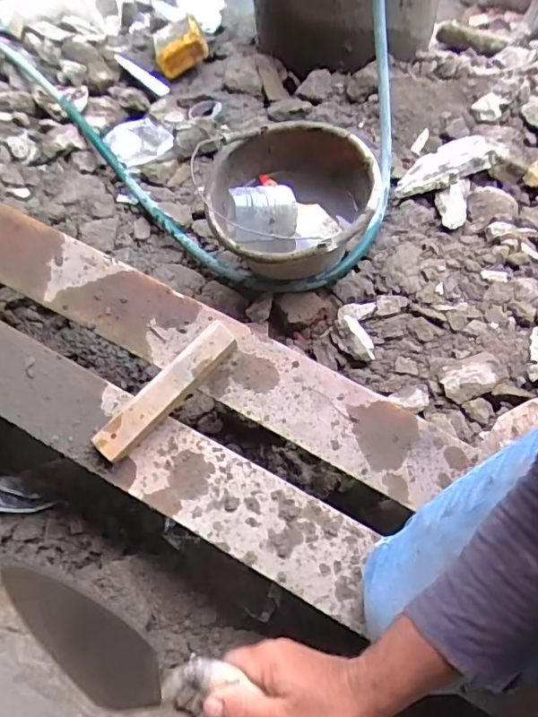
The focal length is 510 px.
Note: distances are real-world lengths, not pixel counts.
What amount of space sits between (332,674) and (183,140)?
3.475 ft

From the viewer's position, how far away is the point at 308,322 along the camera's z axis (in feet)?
3.02

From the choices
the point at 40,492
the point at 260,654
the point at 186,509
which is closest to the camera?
the point at 260,654

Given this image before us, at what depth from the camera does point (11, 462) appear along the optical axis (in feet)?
2.73

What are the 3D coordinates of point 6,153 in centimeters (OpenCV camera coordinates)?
(-54.7, -42.7, 107.3)

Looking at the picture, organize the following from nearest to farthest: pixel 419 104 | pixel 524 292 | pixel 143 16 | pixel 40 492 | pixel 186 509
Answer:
pixel 186 509, pixel 40 492, pixel 524 292, pixel 419 104, pixel 143 16

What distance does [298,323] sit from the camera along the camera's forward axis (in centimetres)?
91.1

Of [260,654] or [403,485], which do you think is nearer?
[260,654]

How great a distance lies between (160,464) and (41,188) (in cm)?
68.0

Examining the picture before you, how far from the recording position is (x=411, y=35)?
1.25m

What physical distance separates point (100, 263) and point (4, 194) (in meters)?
0.44

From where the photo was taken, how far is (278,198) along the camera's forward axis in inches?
33.02

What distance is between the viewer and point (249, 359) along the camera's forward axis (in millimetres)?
699

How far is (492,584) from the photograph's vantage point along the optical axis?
38.3cm

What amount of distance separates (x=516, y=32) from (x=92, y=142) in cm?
127.9

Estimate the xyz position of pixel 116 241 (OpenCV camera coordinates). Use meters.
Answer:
(-0.302, -0.231, 1.017)

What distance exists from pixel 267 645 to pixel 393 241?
0.77 m

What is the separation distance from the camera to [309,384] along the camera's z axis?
2.260 ft

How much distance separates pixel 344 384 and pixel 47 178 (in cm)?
77.1

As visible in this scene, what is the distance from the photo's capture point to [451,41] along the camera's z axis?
4.801 ft

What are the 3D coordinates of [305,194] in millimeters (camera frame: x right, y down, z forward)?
(64, -288, 902)

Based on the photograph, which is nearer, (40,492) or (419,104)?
(40,492)
